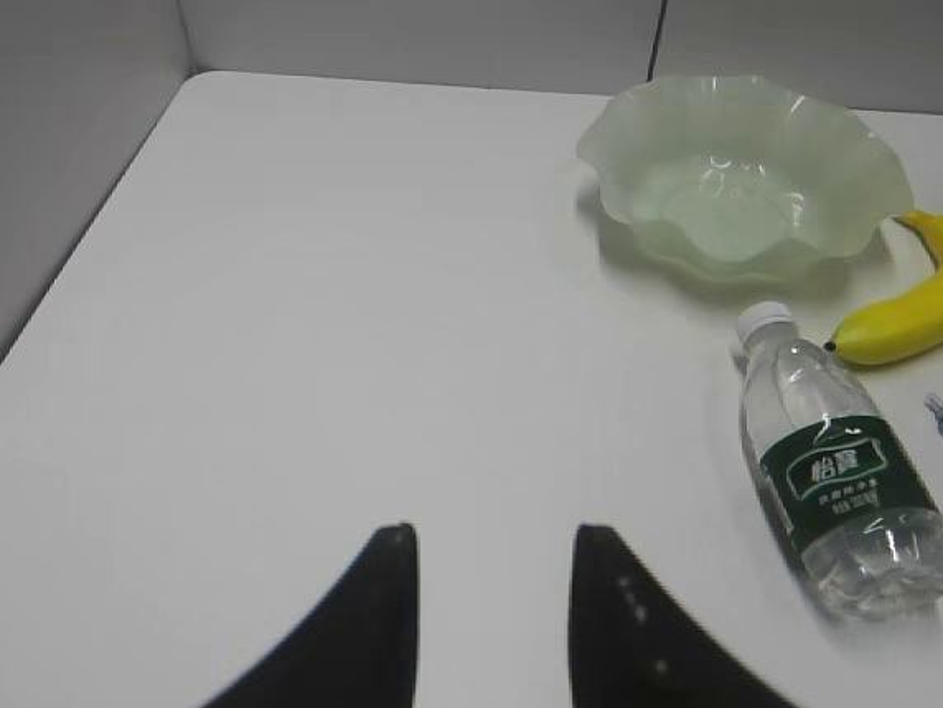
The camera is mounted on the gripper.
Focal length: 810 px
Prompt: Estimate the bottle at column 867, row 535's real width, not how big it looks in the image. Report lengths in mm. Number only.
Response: 61

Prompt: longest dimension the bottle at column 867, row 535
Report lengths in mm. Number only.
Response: 187

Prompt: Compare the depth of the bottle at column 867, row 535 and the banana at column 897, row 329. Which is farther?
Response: banana

